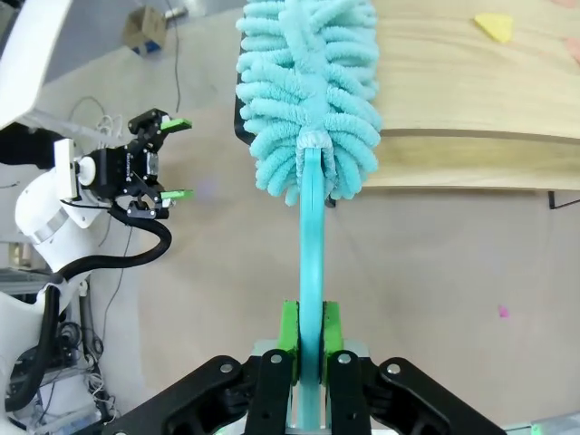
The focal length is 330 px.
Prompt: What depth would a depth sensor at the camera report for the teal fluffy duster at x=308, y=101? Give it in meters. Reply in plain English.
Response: Maybe 0.122 m.

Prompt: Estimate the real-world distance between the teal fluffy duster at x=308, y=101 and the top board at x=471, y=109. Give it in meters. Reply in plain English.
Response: It's about 0.121 m.

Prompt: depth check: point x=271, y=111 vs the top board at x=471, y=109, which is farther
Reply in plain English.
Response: It would be the top board at x=471, y=109.

